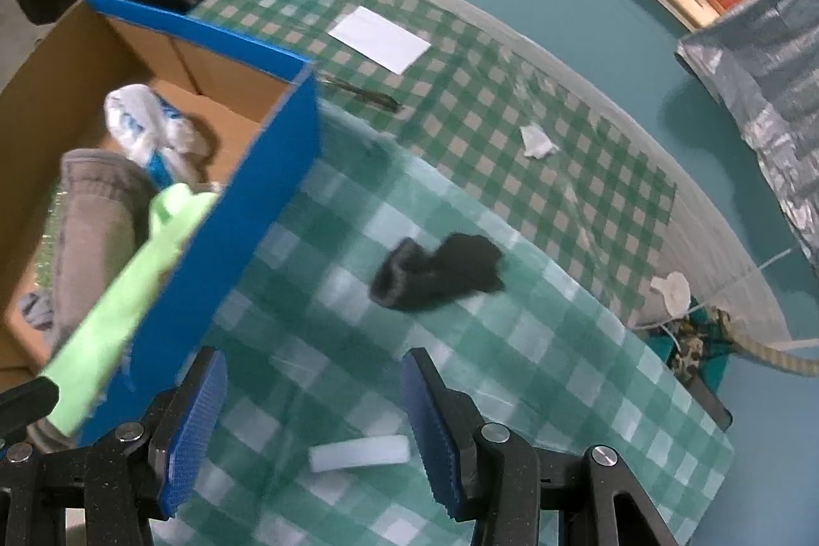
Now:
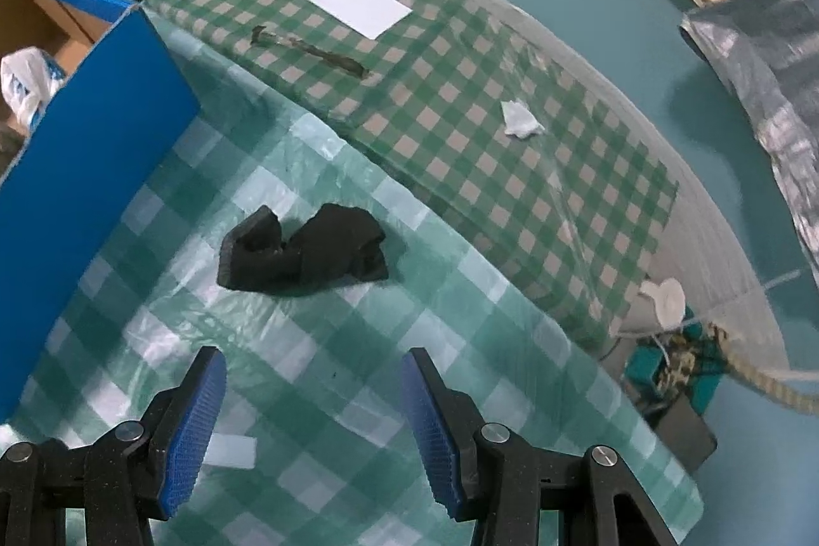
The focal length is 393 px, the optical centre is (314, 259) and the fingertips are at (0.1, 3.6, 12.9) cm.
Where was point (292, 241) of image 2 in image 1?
[431, 265]
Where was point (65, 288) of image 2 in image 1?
[199, 324]
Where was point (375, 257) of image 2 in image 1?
[493, 273]
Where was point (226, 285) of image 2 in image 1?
[390, 305]
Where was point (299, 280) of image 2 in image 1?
[442, 297]
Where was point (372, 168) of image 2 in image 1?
[474, 202]
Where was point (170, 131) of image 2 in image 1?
[297, 173]
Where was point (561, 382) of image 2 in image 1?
[620, 358]
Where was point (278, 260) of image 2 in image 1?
[431, 281]
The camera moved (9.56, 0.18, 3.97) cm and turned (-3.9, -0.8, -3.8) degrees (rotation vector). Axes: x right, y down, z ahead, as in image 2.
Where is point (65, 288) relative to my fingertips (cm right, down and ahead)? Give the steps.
In image 1: (199, 324)
Lens distortion: too large to triangulate
Estimated depth ≈ 22.8 cm
Right of the camera ≈ -17.0 cm
Down from the camera ≈ 2.0 cm
From the fingertips = (right, down, depth) − fingertips = (-17.0, 2.0, 22.8) − (0.1, 3.6, 12.9) = (-17.1, -1.6, 9.9) cm
If I closed now, would that point be between the fingertips? no
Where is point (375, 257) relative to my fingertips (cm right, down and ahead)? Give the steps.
In image 1: (493, 273)
Lens distortion: too large to triangulate
Estimated depth ≈ 21.2 cm
Right of the camera = (x − centre x) × depth / focal length = (375 − 314) × 21.2 / 393 = 3.3 cm
Down from the camera = (y − centre y) × depth / focal length = (257 − 259) × 21.2 / 393 = -0.1 cm
From the fingertips = (right, down, depth) − fingertips = (3.3, -0.1, 21.2) − (0.1, 3.6, 12.9) = (3.2, -3.7, 8.3) cm
If I closed now, would that point be between the fingertips? no
